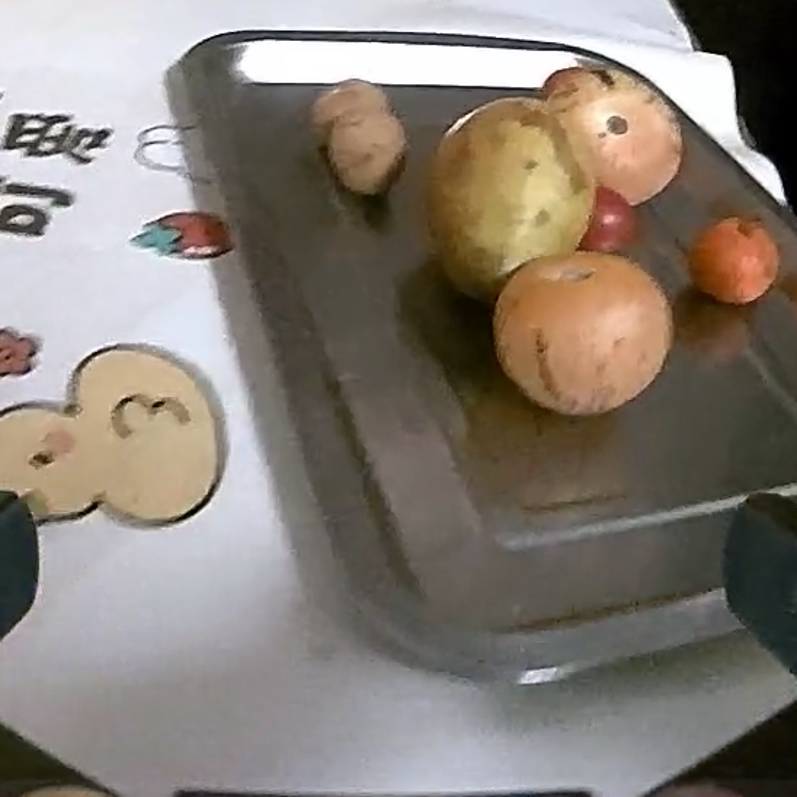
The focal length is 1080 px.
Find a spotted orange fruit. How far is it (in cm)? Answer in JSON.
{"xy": [620, 135], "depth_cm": 37.2}
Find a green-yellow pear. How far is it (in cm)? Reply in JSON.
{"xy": [506, 194], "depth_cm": 31.3}
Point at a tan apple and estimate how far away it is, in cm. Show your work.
Position in the image: (583, 332)
Edge pixels: (495, 347), (672, 322)
Span in the image = √((672 - 495)² + (347 - 322)²) = 179 px
Real span ≈ 4.8 cm
Depth = focal length · real span / span in the image = 1080 · 4.8 / 179 = 29.0 cm
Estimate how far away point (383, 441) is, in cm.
27.4
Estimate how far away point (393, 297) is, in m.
0.327
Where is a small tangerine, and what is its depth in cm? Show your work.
Position in the image: (732, 259)
Edge pixels: (734, 217), (734, 306)
Span in the image = 306 - 217 = 89 px
Real span ≈ 2.9 cm
Depth = focal length · real span / span in the image = 1080 · 2.9 / 89 = 35.2 cm
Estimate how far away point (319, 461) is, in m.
0.254
